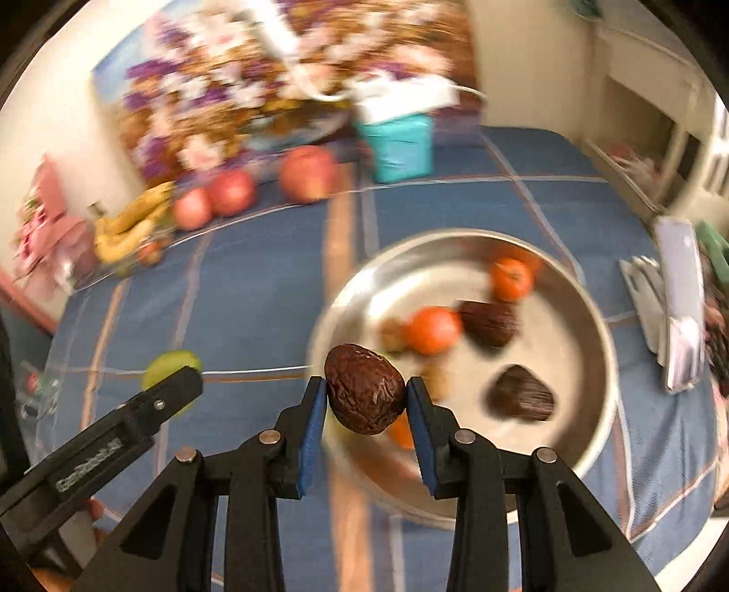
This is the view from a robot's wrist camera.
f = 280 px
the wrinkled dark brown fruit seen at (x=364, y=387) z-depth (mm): 107
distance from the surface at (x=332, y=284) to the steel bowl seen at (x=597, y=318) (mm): 236
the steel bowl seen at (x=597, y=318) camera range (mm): 162
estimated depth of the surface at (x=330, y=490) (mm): 178
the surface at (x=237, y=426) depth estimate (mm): 216
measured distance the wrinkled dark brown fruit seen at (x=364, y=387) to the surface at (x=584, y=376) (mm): 183
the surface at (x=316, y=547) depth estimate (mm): 155
